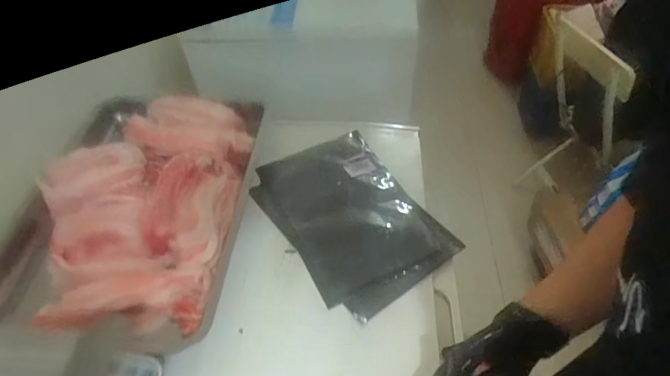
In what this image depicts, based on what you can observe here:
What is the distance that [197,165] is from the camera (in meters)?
0.682

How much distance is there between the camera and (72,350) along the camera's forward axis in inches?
17.43

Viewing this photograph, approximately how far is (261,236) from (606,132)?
116.4cm

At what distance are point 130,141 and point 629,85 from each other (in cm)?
122.0

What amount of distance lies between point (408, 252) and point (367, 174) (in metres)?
0.161

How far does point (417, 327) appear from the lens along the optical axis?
55.3 centimetres

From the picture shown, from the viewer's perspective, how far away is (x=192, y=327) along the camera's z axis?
537 millimetres

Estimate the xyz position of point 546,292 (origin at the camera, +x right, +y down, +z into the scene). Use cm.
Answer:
(24.0, 11.9, 48.2)

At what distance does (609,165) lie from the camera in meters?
1.358

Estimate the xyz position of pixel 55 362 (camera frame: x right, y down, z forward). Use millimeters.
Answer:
(-283, 177, 430)

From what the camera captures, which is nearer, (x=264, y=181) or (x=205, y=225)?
(x=205, y=225)

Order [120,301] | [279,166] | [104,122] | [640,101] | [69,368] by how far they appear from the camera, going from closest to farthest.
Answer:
[69,368] < [120,301] < [279,166] < [104,122] < [640,101]

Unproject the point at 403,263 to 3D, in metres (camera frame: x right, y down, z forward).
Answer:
(0.097, 0.107, 0.601)

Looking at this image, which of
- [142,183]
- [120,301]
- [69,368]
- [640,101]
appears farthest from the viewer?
[640,101]

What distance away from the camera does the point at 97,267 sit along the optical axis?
58.2 centimetres

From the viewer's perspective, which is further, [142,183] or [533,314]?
[142,183]

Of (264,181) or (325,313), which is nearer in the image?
(325,313)

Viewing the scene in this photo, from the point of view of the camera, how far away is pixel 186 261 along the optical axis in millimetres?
577

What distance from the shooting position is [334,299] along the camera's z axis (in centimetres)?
57.1

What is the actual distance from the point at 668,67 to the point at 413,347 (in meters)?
1.252

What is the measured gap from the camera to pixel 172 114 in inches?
29.00

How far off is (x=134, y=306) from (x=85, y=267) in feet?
0.312

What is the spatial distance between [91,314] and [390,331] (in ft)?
1.260
